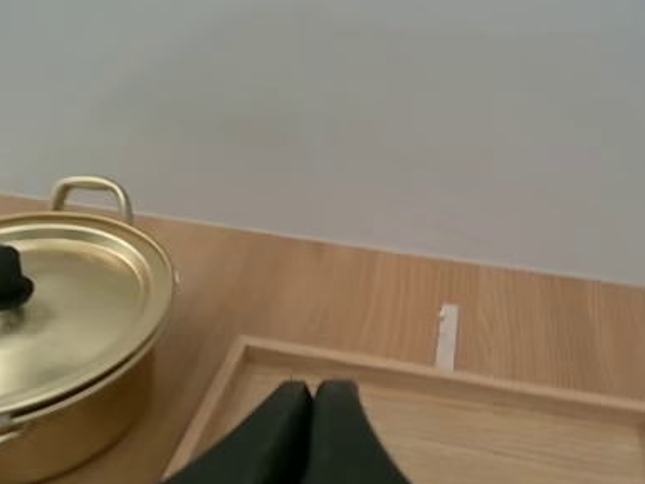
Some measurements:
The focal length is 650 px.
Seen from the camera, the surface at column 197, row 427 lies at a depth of 35 cm.
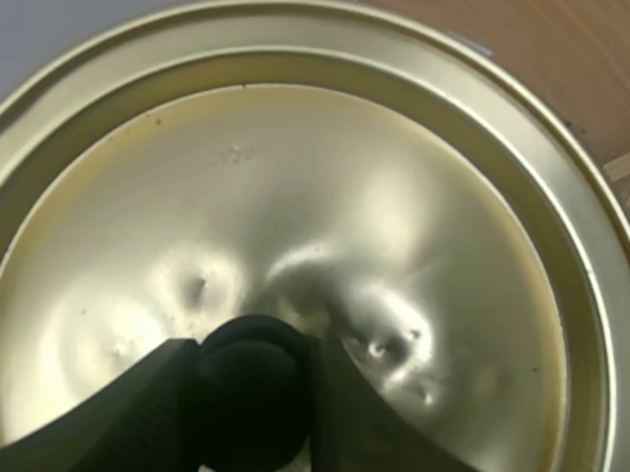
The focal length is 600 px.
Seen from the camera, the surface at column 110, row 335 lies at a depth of 15 cm.
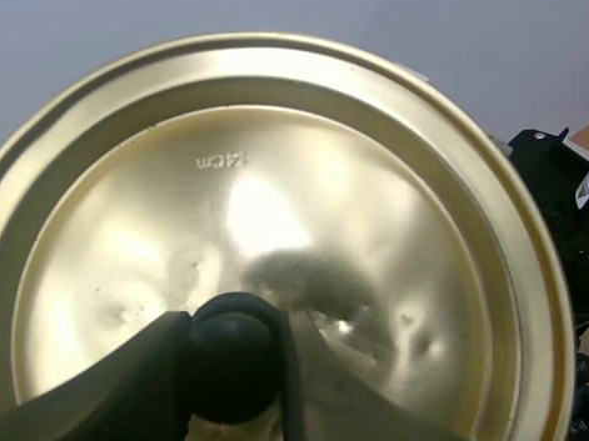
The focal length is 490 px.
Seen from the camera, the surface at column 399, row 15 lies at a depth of 39 cm.
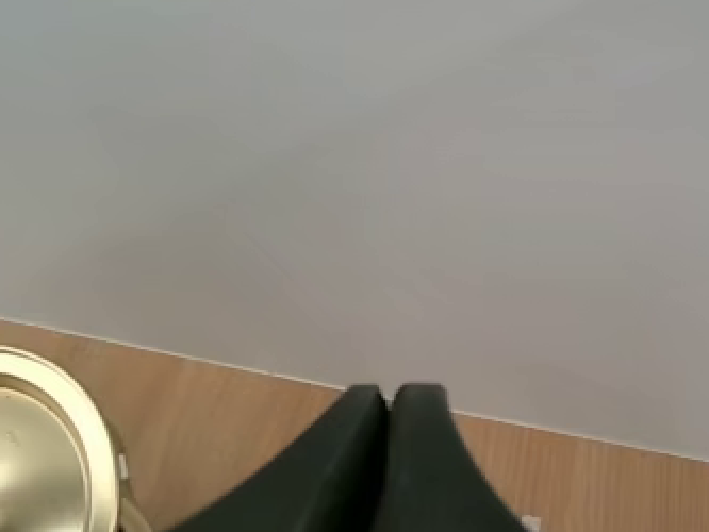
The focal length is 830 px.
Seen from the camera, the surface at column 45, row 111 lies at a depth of 44 cm.
